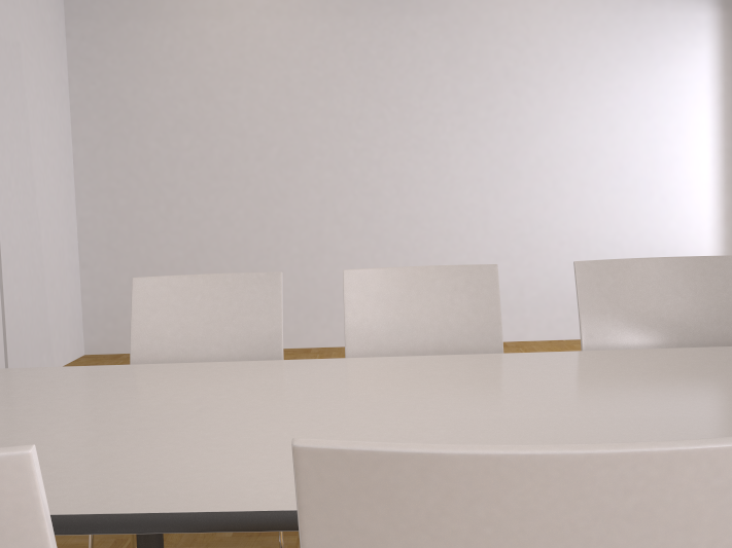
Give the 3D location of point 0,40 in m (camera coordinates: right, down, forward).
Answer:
(-2.38, -1.52, 5.80)

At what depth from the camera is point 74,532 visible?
1.22 m

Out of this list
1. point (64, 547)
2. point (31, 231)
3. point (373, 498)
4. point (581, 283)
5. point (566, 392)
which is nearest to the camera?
point (373, 498)

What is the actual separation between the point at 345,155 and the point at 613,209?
82.9 inches

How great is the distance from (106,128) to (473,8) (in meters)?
3.01

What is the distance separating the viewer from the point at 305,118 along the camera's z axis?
280 inches

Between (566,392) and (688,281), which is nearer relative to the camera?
(566,392)

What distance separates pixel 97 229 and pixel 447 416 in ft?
19.6

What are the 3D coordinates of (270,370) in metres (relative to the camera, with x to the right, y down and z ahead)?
(-0.24, 0.24, 2.27)

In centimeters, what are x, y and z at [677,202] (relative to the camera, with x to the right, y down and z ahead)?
(239, -55, 715)

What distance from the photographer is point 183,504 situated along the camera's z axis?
4.11 ft

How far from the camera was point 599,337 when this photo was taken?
2.76 m

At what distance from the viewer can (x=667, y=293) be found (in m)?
2.80

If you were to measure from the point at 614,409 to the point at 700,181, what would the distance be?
5864 millimetres

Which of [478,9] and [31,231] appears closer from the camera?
[31,231]

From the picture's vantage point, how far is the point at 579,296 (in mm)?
2779

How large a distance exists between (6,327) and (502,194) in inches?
149

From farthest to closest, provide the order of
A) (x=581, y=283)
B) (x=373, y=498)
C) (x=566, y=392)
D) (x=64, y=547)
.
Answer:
(x=64, y=547), (x=581, y=283), (x=566, y=392), (x=373, y=498)

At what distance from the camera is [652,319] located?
279cm

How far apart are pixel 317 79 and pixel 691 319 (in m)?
4.82

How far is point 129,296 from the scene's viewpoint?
285 inches

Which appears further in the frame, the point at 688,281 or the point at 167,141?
the point at 167,141

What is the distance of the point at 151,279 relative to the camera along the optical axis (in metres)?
2.84
